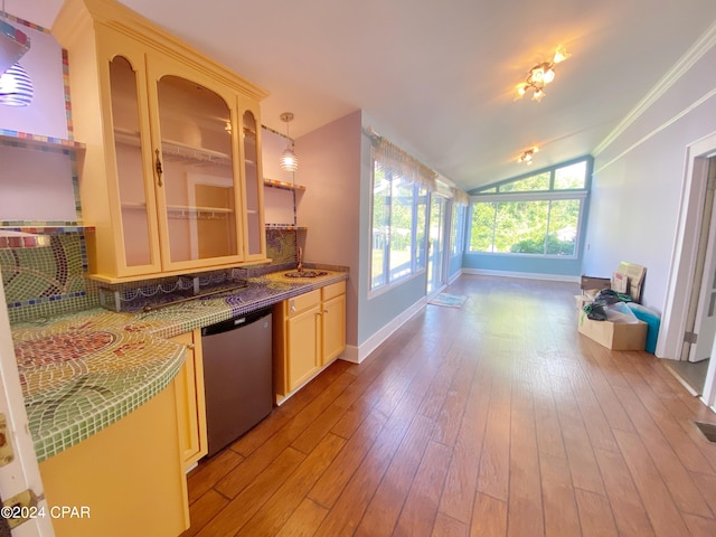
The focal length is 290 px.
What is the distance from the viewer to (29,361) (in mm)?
974

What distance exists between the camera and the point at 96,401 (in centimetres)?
78

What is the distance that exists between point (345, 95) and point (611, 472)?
2.93 metres

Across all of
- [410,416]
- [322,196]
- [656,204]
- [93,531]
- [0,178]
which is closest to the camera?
[93,531]

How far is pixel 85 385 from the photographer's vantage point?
852mm

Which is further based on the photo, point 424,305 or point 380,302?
point 424,305

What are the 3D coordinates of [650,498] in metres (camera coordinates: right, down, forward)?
(1.44, 1.13, 1.44)

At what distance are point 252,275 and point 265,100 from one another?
136 cm

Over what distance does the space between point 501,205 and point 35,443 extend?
27.7 ft

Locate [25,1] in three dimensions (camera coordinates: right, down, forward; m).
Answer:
(-1.40, -1.12, 1.22)

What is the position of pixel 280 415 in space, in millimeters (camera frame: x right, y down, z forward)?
(-547, 1034, 2053)

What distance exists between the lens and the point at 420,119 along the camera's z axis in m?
2.94

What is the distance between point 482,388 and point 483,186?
6476 millimetres

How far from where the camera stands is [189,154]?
1.79 meters

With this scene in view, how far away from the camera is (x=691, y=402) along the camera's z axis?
221 centimetres

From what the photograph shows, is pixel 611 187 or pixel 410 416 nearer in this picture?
pixel 410 416

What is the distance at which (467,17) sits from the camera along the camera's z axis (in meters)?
1.71

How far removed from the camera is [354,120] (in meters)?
2.51

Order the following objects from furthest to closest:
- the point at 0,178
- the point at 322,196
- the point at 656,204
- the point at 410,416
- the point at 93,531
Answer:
the point at 656,204 → the point at 322,196 → the point at 410,416 → the point at 0,178 → the point at 93,531

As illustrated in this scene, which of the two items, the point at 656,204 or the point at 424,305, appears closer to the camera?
the point at 656,204

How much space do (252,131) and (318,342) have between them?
1659 millimetres

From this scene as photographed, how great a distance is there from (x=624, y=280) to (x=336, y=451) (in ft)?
13.8

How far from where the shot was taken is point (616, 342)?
3.14 m
